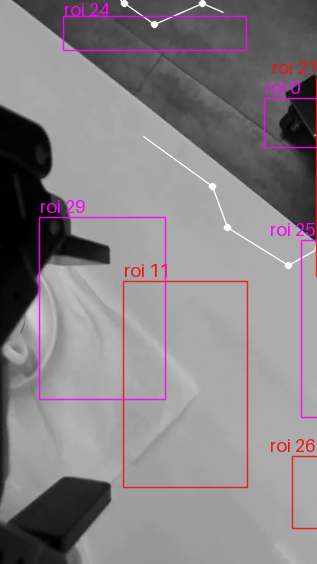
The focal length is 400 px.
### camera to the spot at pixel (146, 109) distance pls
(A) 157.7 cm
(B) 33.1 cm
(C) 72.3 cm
(B) 33.1 cm

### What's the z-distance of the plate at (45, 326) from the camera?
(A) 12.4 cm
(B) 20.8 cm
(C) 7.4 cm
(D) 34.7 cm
(D) 34.7 cm

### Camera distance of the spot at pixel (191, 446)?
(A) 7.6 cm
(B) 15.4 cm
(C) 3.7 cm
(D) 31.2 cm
(D) 31.2 cm

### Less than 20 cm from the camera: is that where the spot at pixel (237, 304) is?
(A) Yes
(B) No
(B) No

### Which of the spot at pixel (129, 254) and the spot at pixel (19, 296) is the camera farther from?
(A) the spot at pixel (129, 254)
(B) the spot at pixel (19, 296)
(A) the spot at pixel (129, 254)

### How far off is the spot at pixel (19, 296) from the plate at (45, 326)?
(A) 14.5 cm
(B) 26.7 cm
(B) 26.7 cm

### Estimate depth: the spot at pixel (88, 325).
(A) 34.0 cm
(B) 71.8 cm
(A) 34.0 cm

